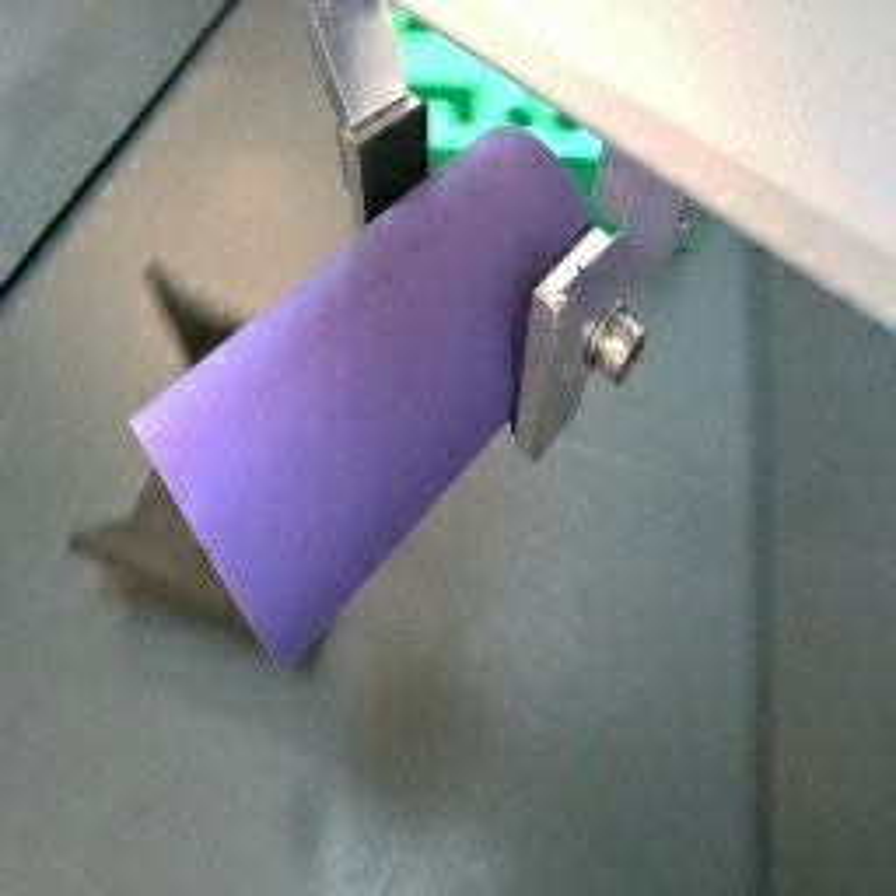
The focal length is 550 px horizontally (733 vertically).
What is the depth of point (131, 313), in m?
0.365
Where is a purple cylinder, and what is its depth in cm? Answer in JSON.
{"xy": [302, 449], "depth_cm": 10.2}
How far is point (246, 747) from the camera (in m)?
0.247
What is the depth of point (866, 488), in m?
0.249
